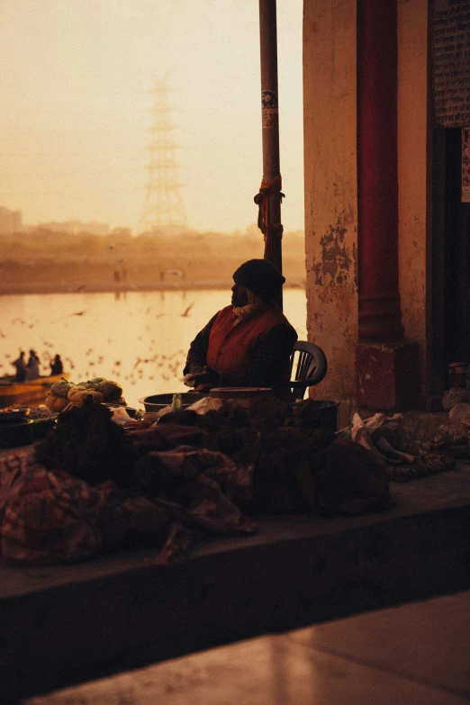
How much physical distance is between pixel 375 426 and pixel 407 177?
2628 millimetres

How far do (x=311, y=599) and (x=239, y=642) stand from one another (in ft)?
0.94

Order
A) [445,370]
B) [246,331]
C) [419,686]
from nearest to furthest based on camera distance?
[419,686] → [246,331] → [445,370]

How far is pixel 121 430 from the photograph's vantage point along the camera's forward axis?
3.05 meters

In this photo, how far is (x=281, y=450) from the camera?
10.4ft

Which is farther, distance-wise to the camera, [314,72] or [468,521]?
[314,72]

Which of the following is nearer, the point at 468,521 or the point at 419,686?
the point at 419,686

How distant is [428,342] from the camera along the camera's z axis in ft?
20.2

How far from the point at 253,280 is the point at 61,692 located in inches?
108

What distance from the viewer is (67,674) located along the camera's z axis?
252 cm

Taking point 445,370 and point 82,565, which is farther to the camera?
point 445,370

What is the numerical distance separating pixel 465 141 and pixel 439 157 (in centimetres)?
19

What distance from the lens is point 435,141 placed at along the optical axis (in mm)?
6102

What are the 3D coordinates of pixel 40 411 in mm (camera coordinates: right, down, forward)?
(-1065, 326, 5090)

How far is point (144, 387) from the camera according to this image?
33375 millimetres

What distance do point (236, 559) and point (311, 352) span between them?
9.05ft

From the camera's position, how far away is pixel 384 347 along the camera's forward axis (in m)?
6.11

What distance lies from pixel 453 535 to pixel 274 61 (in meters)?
3.48

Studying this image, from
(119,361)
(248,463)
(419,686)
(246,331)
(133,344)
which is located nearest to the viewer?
(419,686)

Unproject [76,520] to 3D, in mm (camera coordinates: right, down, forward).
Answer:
(-464, 494, 2723)

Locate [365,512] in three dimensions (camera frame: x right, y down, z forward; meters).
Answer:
(0.45, 0.55, 3.21)

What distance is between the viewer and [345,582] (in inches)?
120

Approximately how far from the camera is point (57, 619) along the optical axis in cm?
250
